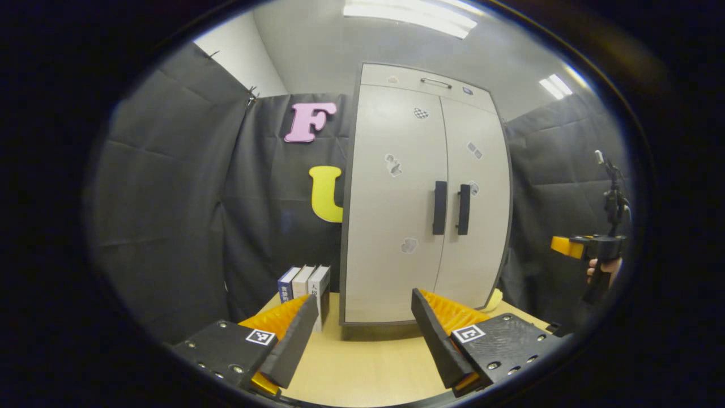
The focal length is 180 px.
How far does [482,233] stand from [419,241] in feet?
0.69

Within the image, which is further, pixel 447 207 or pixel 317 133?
pixel 317 133

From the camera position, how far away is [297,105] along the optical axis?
919mm

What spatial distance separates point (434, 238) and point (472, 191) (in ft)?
0.63

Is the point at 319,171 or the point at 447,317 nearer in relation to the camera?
the point at 447,317

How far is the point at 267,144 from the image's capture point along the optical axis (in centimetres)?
89.3

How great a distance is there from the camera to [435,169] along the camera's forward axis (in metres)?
0.44

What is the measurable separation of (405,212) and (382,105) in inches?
13.69

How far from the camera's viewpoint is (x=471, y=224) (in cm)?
44.3

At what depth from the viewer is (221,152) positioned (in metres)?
0.75

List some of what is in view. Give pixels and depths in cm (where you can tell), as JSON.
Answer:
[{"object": "double-door shoe cabinet", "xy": [422, 204], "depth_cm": 43.9}, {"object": "pale wooden table", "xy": [368, 368]}]

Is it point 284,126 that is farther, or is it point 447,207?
point 284,126

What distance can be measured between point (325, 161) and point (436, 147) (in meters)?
0.61

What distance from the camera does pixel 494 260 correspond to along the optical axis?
0.45 metres

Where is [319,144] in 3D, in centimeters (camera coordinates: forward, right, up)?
(91.3, -22.7, 38.1)

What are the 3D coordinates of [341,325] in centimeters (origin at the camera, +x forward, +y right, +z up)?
(43.8, -5.9, -41.4)

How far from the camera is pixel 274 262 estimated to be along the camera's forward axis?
0.86m

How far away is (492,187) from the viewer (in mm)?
446
